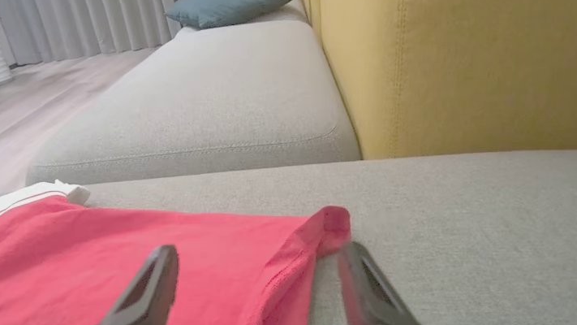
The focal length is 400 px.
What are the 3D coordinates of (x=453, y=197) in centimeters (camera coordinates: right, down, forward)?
(13.7, 3.1, 34.6)

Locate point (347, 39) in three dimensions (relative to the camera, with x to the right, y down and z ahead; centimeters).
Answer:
(10.6, -22.1, 78.3)

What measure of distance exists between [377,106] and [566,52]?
0.214 meters

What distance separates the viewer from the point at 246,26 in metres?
1.492

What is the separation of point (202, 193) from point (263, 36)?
0.964m

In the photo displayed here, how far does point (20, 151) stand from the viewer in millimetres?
1667

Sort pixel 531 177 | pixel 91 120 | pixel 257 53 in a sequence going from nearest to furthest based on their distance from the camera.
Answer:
pixel 531 177, pixel 91 120, pixel 257 53

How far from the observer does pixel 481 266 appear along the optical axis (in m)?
0.264

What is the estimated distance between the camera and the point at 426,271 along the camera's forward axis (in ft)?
0.861

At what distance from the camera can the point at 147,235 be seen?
0.304 m

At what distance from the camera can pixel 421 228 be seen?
306mm

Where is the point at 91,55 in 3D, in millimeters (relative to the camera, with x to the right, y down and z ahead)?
(-1827, -987, 3728)

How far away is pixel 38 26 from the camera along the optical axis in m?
3.632

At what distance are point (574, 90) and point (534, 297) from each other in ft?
1.214

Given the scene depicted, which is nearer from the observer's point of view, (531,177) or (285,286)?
(285,286)

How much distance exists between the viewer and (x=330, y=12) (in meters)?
1.114

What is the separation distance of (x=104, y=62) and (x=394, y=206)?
11.495 feet

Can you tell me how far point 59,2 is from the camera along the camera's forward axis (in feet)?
11.692

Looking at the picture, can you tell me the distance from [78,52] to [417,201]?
161.42 inches

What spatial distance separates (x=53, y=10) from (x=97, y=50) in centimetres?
48.5

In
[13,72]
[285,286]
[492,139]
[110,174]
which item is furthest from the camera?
[13,72]

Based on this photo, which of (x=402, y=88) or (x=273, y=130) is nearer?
(x=402, y=88)

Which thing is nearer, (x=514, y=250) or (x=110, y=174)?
(x=514, y=250)
